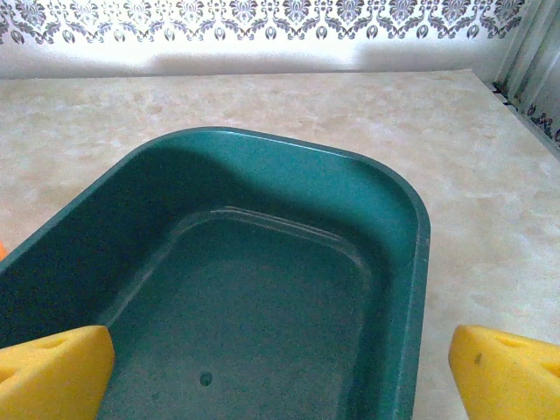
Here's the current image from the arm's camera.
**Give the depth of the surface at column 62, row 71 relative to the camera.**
Around 42.6 centimetres.

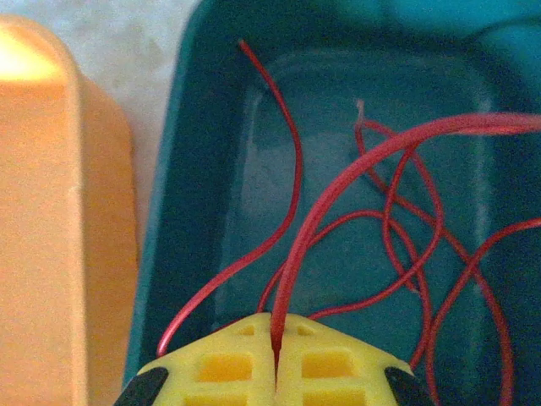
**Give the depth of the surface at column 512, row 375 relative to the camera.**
Around 14.6 centimetres.

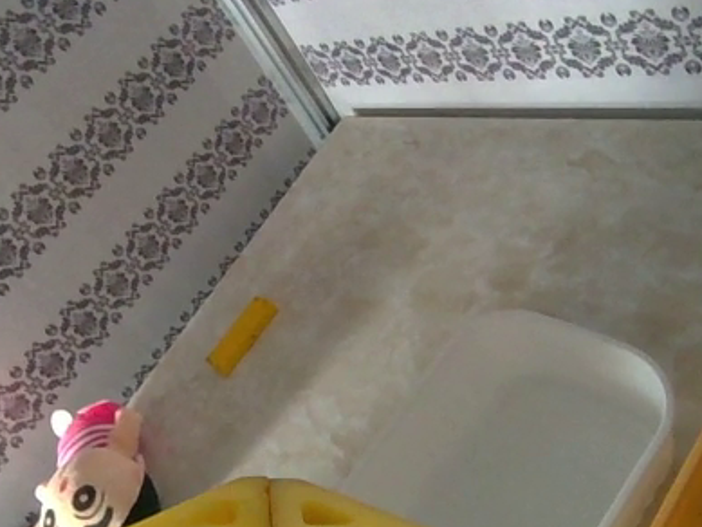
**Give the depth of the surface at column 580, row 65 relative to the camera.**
Around 70.6 centimetres.

